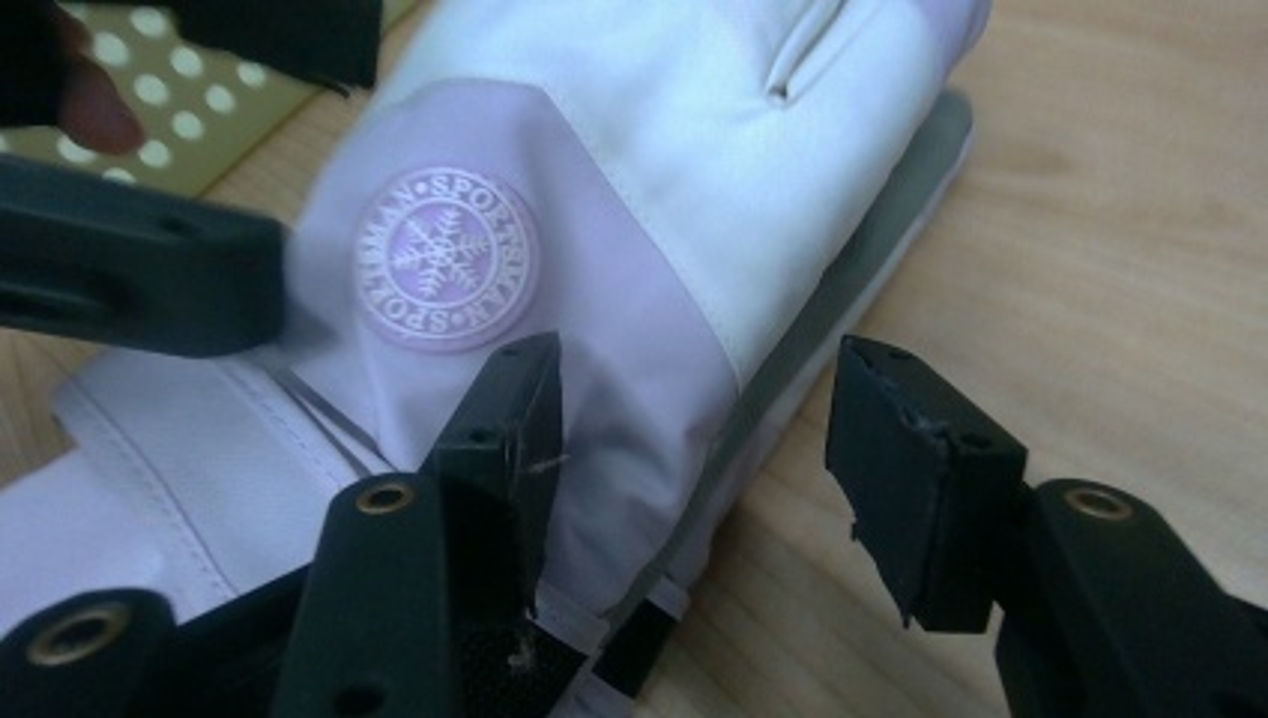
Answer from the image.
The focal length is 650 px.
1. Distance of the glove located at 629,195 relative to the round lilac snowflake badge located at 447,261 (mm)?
27 mm or so.
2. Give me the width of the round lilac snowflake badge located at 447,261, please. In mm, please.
Somewhere near 24 mm.
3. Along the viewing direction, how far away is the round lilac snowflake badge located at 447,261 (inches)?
Roughly 3.4 in.
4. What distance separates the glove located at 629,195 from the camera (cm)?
Approximately 9.3 cm.
